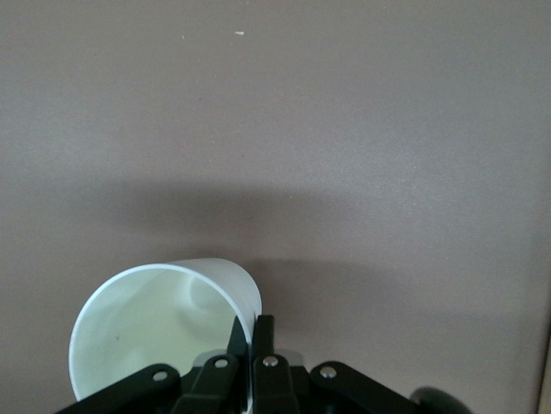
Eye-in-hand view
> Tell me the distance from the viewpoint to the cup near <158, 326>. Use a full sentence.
The depth of the cup near <158, 326> is 197mm.
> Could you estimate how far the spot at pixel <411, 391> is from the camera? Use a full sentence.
Measured from the camera, the spot at pixel <411, 391> is 231mm away.
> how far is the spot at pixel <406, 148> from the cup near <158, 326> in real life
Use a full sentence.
In the real scene, the cup near <158, 326> and the spot at pixel <406, 148> are separated by 187mm, point to point.
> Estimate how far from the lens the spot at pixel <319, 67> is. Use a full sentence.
As far as I can tell, the spot at pixel <319, 67> is 229mm from the camera.
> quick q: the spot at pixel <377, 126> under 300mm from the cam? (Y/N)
Y.
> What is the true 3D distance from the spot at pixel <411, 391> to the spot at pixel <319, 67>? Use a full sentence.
In the real scene, the spot at pixel <411, 391> and the spot at pixel <319, 67> are separated by 224mm, point to point.
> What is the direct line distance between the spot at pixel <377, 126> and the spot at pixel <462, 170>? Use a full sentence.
The spot at pixel <377, 126> and the spot at pixel <462, 170> are 61mm apart.
